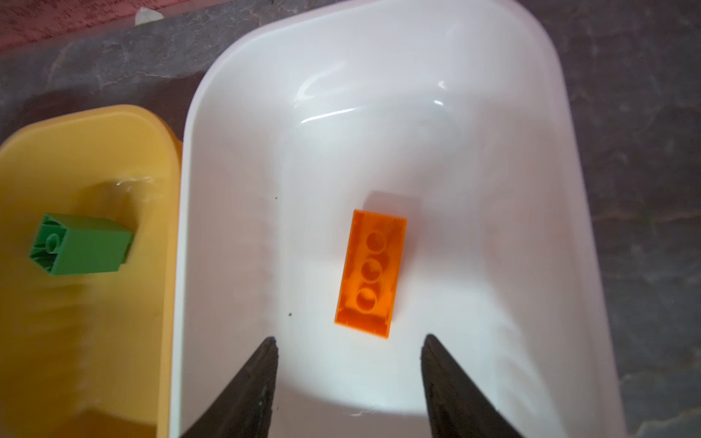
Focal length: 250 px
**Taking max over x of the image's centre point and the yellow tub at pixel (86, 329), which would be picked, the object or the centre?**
the centre

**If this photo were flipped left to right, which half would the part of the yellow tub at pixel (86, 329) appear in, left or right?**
right

